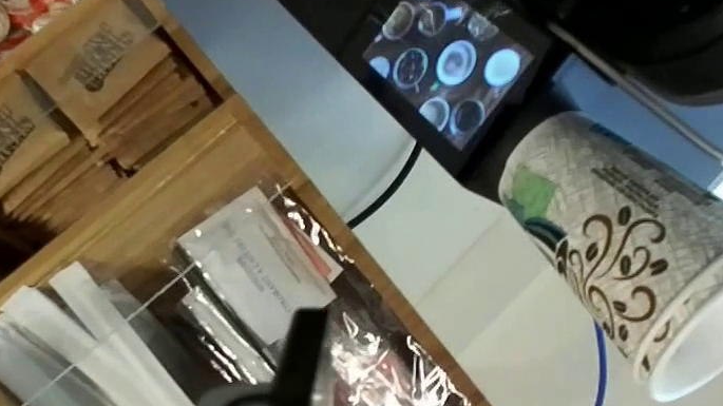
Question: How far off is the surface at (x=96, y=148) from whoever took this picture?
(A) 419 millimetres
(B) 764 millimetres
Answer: (A) 419 millimetres

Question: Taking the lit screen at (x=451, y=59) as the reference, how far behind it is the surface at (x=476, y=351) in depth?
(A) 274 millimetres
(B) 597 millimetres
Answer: (B) 597 millimetres

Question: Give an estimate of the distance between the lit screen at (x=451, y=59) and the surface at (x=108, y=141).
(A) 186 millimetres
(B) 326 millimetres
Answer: (A) 186 millimetres

